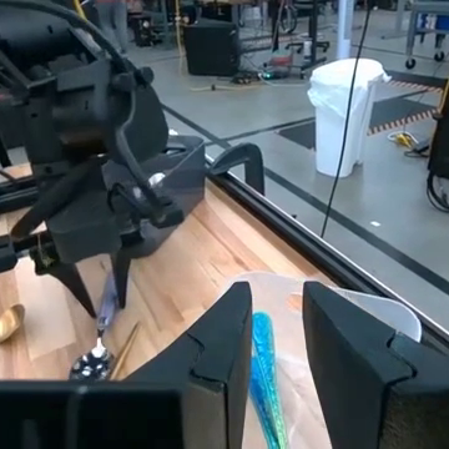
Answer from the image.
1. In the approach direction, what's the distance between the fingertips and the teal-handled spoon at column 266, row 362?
around 15.0 centimetres
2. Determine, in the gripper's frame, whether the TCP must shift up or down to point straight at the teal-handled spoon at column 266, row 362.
down
